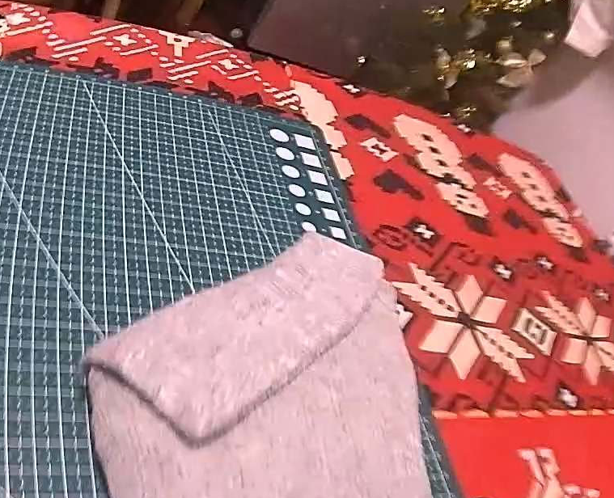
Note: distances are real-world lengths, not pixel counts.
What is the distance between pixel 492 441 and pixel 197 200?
194 millimetres

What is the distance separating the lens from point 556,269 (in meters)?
0.46

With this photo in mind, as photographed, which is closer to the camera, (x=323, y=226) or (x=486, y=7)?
(x=323, y=226)

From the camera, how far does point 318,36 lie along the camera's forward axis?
5.257ft

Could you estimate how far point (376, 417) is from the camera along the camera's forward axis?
0.668 ft

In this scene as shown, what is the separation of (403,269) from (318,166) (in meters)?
0.09

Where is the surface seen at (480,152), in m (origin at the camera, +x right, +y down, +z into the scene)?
(0.158, -0.094, 0.545)

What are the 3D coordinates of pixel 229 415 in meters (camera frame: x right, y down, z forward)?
(-0.024, 0.050, 0.178)

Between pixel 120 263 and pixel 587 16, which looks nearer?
pixel 120 263

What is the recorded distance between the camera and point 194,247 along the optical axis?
0.28 m

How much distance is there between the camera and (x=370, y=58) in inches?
63.64

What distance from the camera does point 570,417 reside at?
32.7 cm

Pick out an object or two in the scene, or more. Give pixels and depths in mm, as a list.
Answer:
- red cloth [555,301]: 417 mm

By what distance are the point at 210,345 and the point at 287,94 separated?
0.29 meters

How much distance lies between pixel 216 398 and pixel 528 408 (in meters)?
0.21

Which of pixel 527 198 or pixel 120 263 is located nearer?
pixel 120 263

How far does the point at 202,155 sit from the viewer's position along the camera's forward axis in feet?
1.11

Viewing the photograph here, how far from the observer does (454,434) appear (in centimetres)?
27.5
